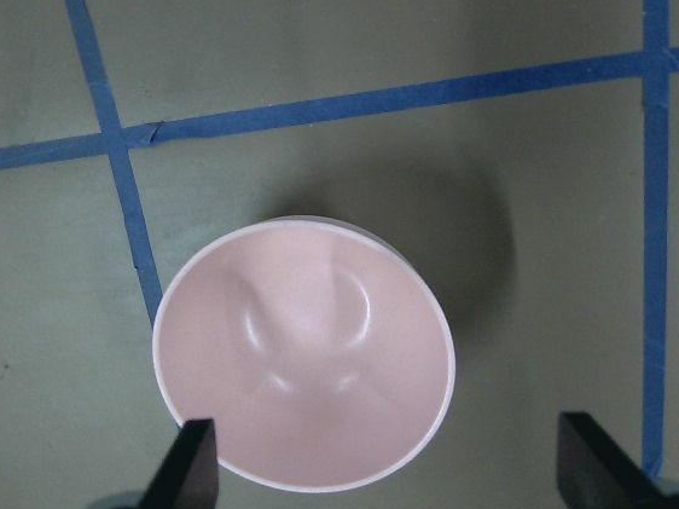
Query: How far forward must the end effector still travel before its fingertips draw even with the small deep pink bowl at (300, 334), in cm? Roughly is fine. Leave out the unit.
Result: 11
Query: In which direction and by how much should the end effector translate sideways to align with the small deep pink bowl at (300, 334), in cm? Roughly is fine. Leave out the unit. Count right as positive.
Result: -3
